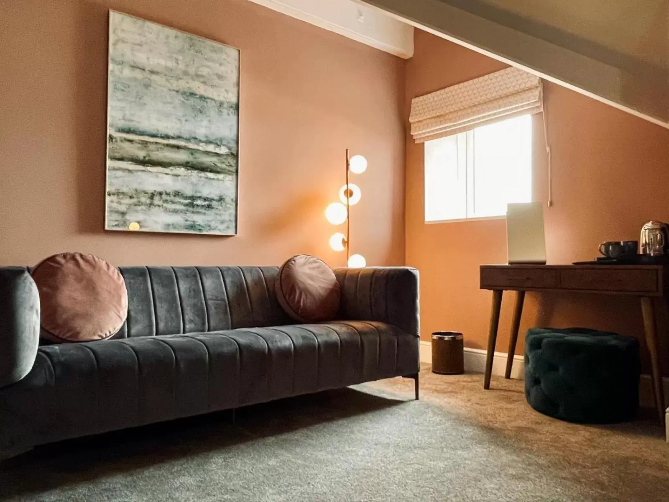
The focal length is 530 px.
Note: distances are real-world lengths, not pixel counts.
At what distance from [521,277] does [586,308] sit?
1.79 ft

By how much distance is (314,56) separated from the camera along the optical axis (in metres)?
3.80

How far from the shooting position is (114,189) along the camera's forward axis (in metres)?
2.85

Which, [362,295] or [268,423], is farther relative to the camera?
[362,295]

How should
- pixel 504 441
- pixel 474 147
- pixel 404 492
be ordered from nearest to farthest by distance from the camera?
pixel 404 492 < pixel 504 441 < pixel 474 147

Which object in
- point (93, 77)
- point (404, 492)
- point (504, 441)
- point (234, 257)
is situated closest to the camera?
point (404, 492)

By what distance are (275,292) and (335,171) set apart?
1244 mm

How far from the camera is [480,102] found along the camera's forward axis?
373cm

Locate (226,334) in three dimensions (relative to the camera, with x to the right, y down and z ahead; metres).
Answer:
(-0.47, 0.36, 2.28)

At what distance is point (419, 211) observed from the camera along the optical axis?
4.27 m

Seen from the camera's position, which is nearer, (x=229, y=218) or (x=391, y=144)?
(x=229, y=218)

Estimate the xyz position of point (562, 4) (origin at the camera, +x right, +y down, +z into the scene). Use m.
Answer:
(0.79, -0.85, 1.83)

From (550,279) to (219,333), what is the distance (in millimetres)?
1741

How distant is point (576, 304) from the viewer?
10.5 feet

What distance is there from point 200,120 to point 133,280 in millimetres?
1136

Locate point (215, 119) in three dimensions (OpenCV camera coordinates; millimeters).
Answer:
(-736, -814, 3258)

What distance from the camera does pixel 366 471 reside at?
1852 mm

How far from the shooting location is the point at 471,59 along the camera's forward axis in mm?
3867

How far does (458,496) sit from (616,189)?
218cm

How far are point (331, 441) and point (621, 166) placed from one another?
2.26 m

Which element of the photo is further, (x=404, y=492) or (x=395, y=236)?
(x=395, y=236)

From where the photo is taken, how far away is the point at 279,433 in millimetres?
2295

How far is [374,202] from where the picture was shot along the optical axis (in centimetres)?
415
